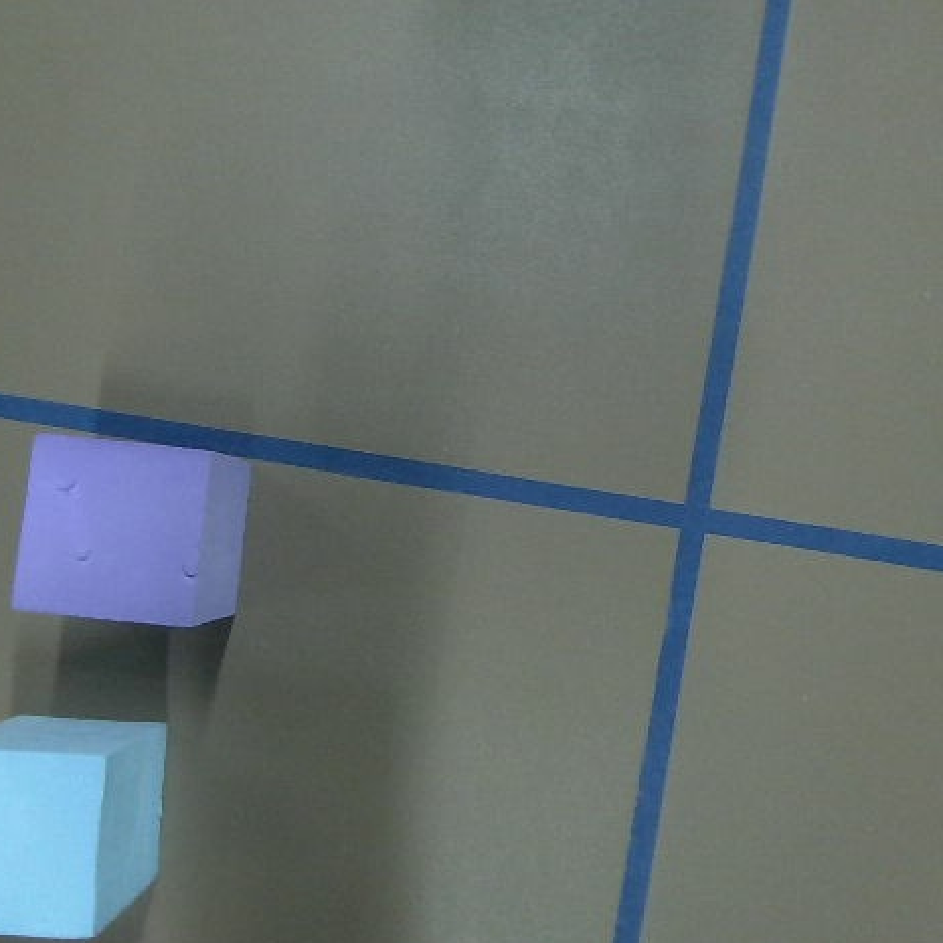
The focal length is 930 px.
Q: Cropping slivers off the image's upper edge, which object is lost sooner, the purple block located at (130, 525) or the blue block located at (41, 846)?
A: the purple block
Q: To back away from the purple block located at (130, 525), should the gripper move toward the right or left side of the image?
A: right
